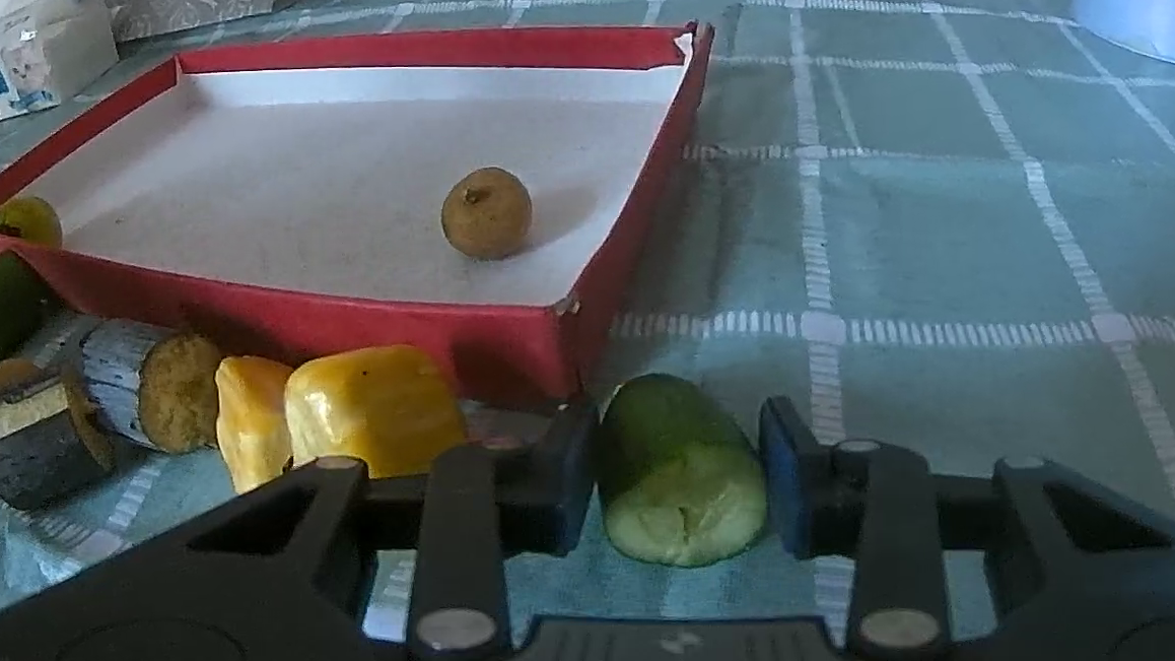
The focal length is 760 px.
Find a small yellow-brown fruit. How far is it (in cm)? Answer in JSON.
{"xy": [483, 213], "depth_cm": 23.0}
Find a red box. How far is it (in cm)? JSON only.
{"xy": [184, 173], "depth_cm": 30.7}
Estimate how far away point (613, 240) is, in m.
0.199
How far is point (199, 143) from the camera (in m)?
0.335
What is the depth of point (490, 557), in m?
0.068
